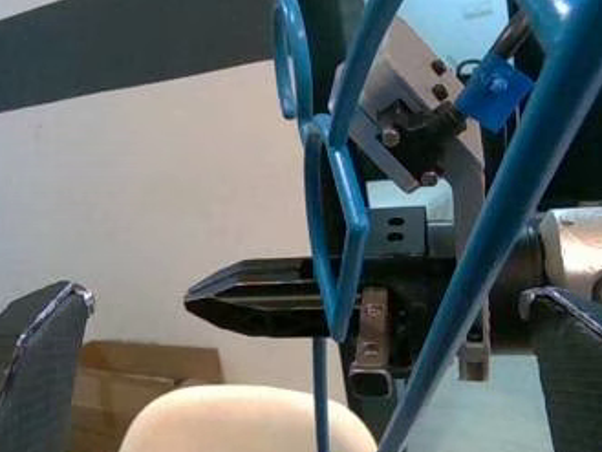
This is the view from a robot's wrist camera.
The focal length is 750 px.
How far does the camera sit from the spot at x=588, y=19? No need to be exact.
6 centimeters

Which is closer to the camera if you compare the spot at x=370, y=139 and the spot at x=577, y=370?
the spot at x=577, y=370

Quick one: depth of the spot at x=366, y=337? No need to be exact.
24 centimeters

